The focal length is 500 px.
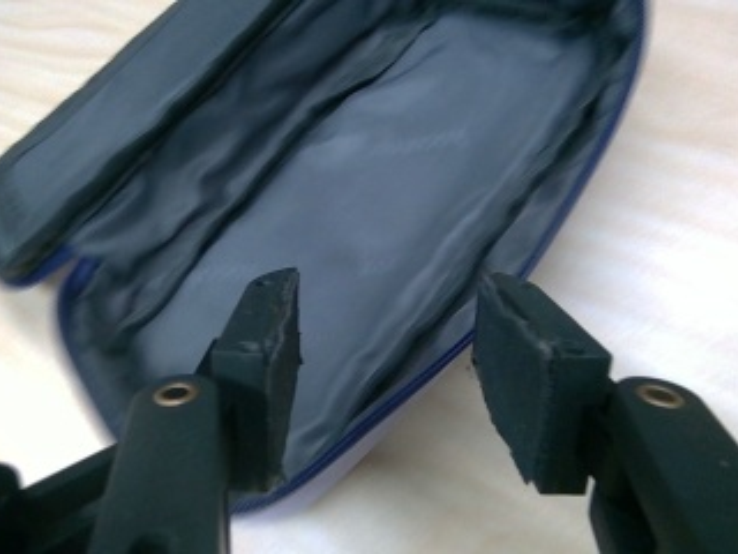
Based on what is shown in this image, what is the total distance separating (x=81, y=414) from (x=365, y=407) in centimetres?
10.8

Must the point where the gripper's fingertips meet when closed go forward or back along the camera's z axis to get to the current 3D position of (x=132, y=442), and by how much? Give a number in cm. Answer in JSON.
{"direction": "back", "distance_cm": 5.2}

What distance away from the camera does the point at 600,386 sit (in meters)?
0.072

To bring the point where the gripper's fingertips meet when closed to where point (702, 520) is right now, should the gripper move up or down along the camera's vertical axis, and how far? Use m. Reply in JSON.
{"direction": "down", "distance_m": 0.018}

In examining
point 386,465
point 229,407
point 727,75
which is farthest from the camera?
point 727,75

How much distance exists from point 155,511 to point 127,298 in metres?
0.161

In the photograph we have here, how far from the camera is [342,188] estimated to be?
0.198m

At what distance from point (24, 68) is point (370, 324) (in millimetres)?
252

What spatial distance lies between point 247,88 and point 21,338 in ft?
0.457

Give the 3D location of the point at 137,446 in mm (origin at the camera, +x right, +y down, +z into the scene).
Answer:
(-28, 21, 59)

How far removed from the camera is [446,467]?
15.5 cm

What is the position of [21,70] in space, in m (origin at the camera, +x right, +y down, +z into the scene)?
(-0.193, -0.115, 0.267)

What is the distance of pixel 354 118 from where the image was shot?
0.210 metres

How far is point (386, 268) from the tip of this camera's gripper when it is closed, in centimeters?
6.9

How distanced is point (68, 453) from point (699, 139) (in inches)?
10.02

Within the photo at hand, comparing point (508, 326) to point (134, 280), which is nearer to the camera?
point (508, 326)

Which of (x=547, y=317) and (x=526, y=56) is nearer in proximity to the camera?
(x=547, y=317)

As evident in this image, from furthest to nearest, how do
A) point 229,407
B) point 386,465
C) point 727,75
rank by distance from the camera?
1. point 727,75
2. point 386,465
3. point 229,407

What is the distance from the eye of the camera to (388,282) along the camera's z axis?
178 millimetres

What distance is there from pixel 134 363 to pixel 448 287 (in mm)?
119

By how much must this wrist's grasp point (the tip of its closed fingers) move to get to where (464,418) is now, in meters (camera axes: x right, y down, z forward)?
(0.027, 0.038, 0.047)

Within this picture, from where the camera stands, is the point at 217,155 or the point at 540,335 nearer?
the point at 540,335

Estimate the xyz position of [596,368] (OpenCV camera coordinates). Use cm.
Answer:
(3.2, 1.3, 7.1)

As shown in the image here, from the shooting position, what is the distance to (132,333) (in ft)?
0.617

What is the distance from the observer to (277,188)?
204 millimetres

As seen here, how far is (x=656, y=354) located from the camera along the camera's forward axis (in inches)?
6.24

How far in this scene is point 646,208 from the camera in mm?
178
